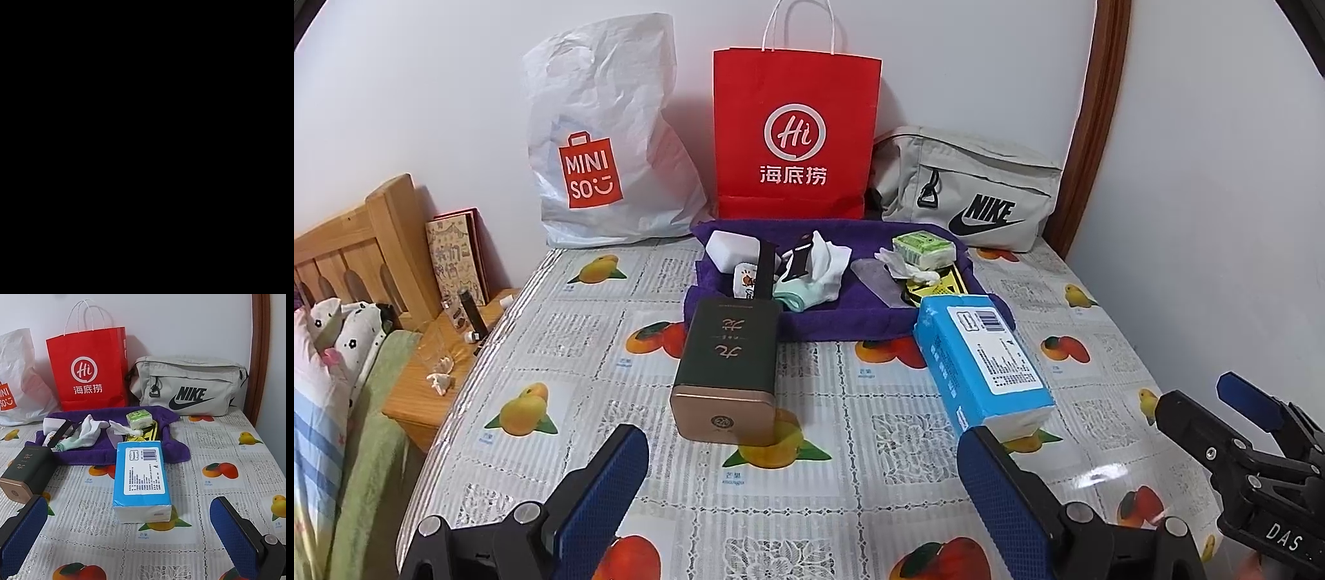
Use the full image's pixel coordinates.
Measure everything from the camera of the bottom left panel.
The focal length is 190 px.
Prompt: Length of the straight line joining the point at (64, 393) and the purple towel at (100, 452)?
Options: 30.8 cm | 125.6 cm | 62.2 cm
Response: 30.8 cm

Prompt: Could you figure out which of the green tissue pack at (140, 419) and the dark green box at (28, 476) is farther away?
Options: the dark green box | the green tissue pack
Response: the green tissue pack

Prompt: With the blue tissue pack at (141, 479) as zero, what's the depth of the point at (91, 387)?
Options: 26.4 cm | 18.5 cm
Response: 26.4 cm

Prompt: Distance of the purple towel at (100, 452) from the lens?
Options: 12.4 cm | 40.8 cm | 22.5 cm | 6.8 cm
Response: 40.8 cm

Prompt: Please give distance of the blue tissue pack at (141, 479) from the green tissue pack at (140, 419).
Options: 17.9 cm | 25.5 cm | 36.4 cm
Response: 17.9 cm

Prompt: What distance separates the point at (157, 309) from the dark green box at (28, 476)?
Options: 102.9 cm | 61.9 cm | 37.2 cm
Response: 61.9 cm

